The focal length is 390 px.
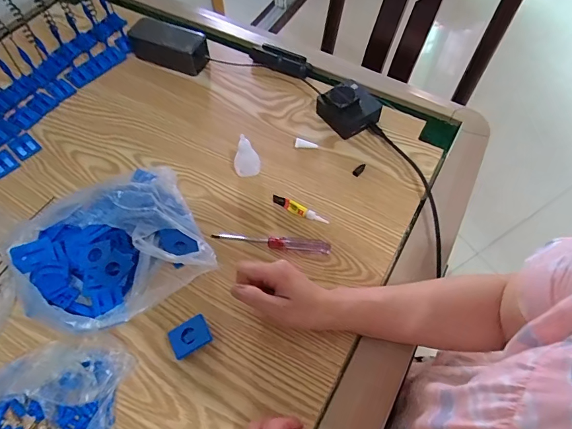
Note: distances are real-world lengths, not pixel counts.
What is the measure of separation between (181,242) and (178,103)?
26.7cm

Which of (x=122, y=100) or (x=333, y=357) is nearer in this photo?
(x=333, y=357)

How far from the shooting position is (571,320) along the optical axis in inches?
10.72

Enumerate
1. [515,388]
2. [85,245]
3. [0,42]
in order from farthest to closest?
[0,42]
[85,245]
[515,388]

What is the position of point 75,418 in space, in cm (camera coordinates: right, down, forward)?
(-21.6, 21.0, 40.6)

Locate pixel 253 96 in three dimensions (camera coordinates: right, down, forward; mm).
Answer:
(-55, -198, 660)

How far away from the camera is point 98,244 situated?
49.4 cm

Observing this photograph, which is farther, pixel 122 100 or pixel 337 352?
pixel 122 100

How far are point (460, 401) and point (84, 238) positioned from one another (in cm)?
45.0

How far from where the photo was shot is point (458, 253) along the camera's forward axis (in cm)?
135.5

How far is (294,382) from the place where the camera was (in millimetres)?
429

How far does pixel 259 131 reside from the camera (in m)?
0.617

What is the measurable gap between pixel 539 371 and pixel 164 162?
1.659ft

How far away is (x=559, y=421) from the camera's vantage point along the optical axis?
0.762 ft

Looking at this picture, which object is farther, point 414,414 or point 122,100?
point 122,100

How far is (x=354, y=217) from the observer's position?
53.5 centimetres

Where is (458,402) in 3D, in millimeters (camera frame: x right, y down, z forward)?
(137, 149, 314)

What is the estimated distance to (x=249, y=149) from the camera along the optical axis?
1.736 feet

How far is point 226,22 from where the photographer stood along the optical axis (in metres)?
0.744

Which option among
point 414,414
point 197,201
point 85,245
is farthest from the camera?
point 197,201

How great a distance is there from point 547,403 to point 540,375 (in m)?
0.020

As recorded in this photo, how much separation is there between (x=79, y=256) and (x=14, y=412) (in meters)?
0.176

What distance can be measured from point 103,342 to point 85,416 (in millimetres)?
76
